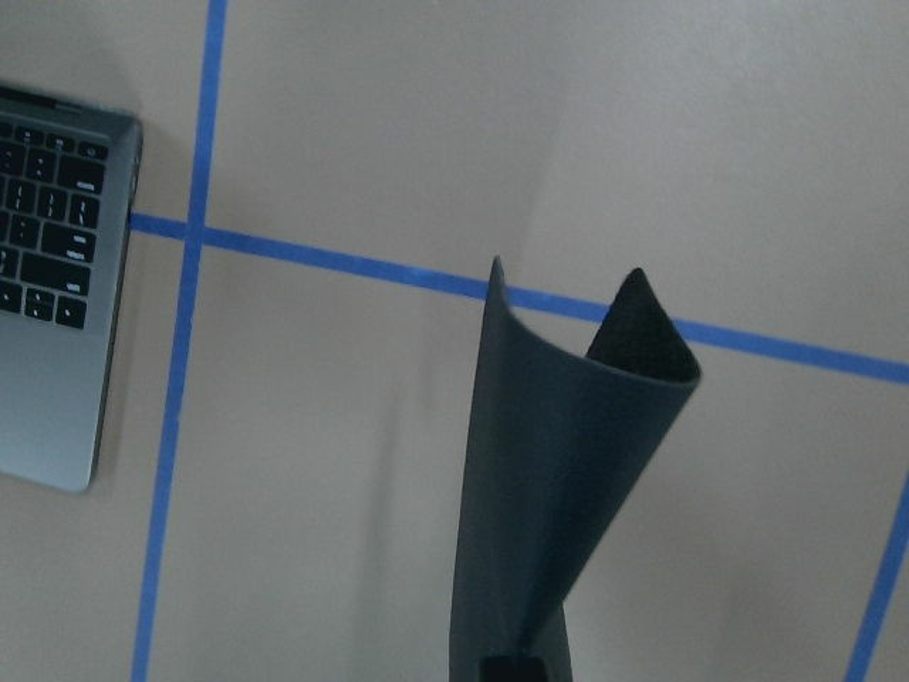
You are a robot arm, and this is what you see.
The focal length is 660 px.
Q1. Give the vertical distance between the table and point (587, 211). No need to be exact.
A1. 0 cm.

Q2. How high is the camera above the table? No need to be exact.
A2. 34 cm.

